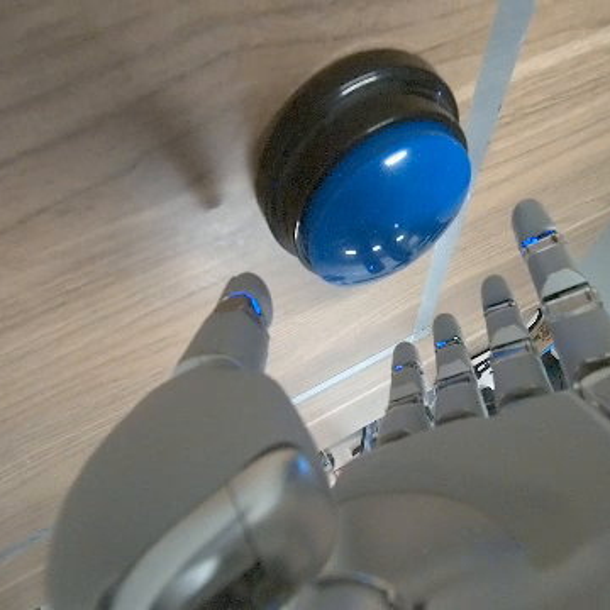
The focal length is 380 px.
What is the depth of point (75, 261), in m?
0.135
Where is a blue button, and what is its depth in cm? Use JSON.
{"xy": [368, 163], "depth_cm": 12.3}
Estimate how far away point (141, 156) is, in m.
0.117
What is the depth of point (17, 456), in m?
0.215
